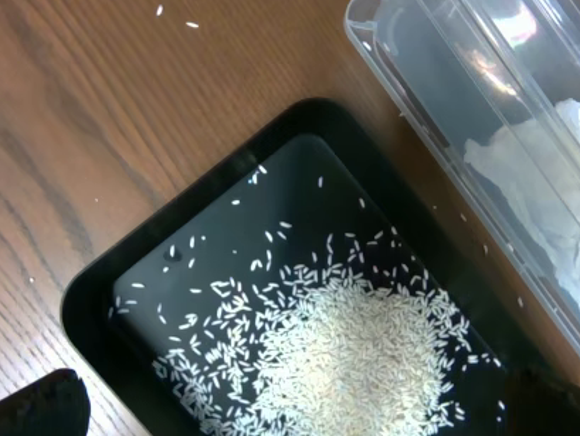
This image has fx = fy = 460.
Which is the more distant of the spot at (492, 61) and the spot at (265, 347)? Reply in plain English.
Probably the spot at (265, 347).
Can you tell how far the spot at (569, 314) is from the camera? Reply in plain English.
Its depth is about 298 mm.
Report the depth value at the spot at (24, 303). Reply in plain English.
Estimated at 263 mm.
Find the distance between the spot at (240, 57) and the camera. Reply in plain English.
About 288 mm from the camera.
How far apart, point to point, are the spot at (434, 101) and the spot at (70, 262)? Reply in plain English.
Around 237 mm, point to point.
